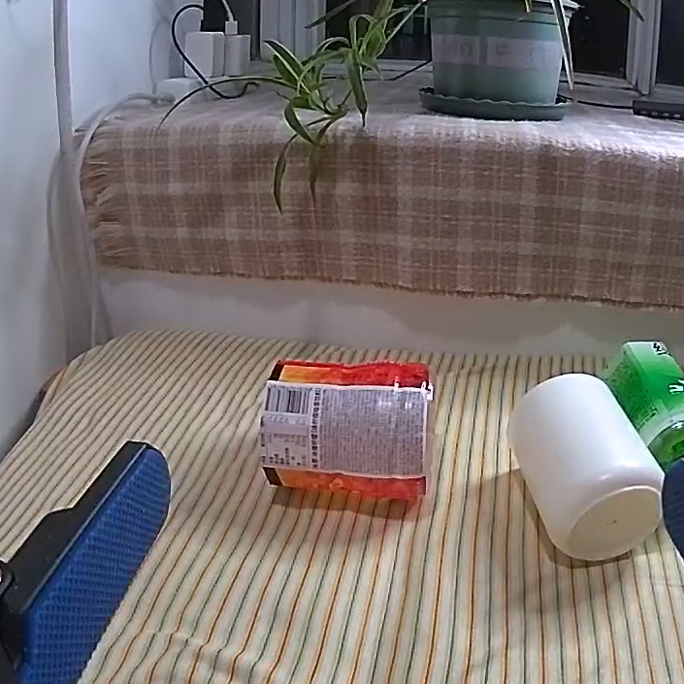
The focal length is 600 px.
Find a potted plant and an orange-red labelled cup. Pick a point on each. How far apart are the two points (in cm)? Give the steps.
Potted plant: pixel (494, 47), depth ≈ 51.1 cm
Orange-red labelled cup: pixel (346, 441), depth ≈ 32.7 cm
Gap across the image ≈ 32.6 cm
Depth gap = 51.1 − 32.7 = 18.4 cm
Straight-line distance = √(gap across the image² + depth gap²) = √(32.6² + 18.4²) = 37.4 cm
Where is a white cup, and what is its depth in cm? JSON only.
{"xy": [586, 465], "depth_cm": 30.2}
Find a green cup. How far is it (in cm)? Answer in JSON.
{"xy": [667, 412], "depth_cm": 34.6}
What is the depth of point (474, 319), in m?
0.499
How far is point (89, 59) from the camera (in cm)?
49.0
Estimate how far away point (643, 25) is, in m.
1.050
